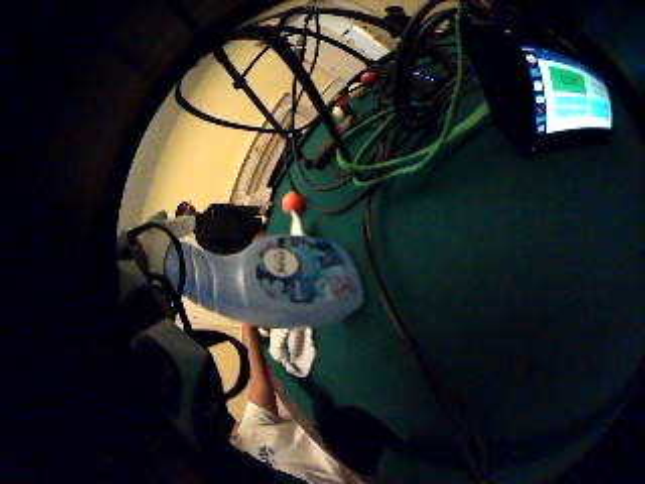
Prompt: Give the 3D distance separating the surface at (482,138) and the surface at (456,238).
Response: 4.0 in.

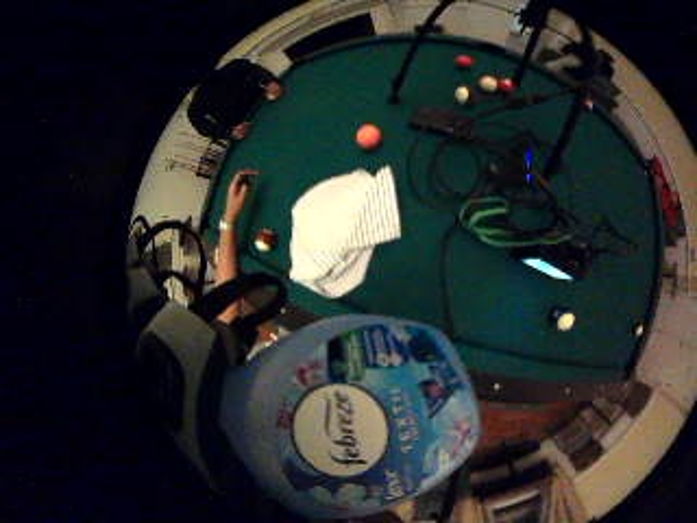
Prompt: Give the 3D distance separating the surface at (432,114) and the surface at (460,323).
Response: 19.3 in.

